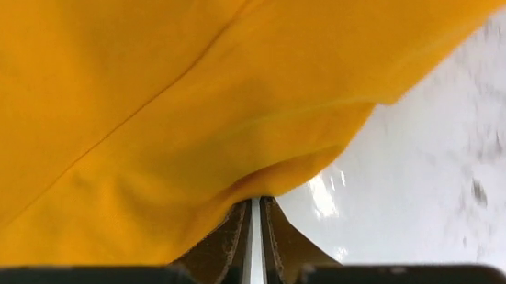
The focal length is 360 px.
### Does the direction the gripper faces take it within 26 millimeters of the yellow shirt near (152, 68)? Yes or no?
No

### Is the yellow shirt near (152, 68) still farther away than 80 millimeters along the line the tool tip is pointing? Yes or no?
No

